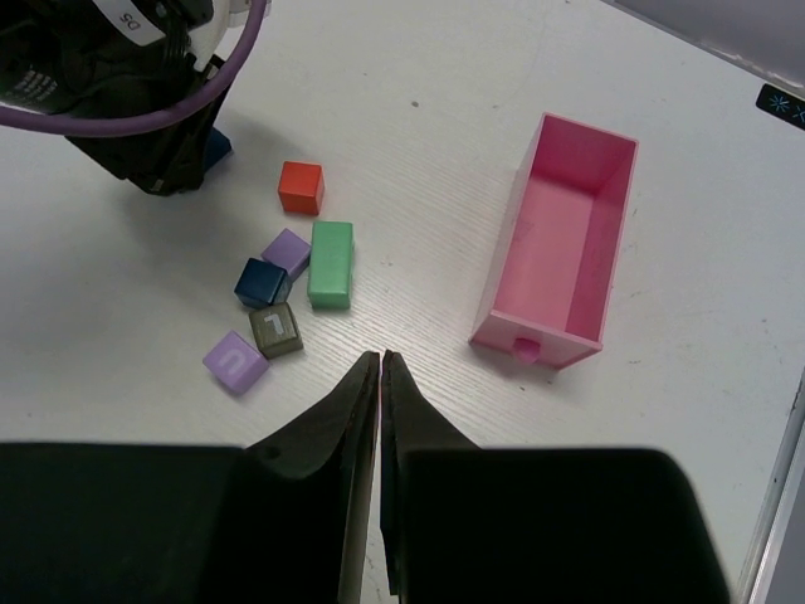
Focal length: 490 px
Operator: Sliding the blue cube at (264, 286) straight sideways out of the frame, which way is the longer trip, right or left?
Robot: right
Operator: In pixel coordinates with the origin at the top-left and y increasing downward, which has the smaller y value: the lilac block at (233, 361) or the red block at (299, 189)?
Robot: the red block
